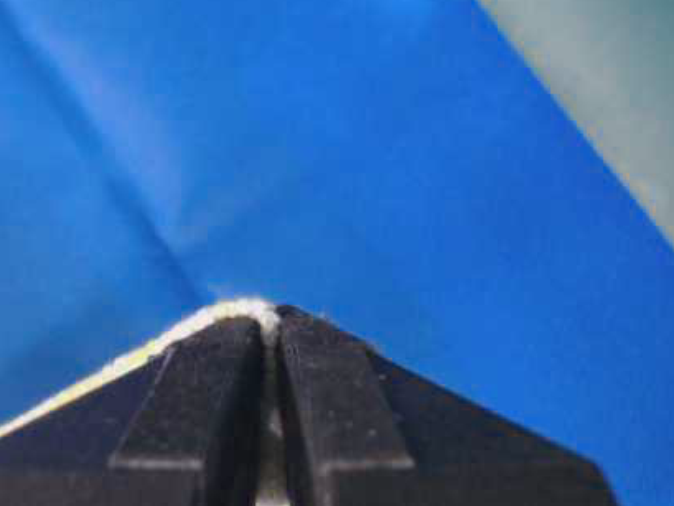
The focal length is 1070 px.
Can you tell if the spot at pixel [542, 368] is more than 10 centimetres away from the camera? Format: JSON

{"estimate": true}

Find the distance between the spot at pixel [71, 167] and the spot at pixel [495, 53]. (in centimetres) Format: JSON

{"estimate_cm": 13.5}

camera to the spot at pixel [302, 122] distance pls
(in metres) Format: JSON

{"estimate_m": 0.329}

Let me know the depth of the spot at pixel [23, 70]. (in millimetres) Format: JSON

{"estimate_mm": 335}

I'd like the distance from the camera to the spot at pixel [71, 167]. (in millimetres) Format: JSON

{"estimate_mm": 323}

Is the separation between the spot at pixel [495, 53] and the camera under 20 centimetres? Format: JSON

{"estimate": false}

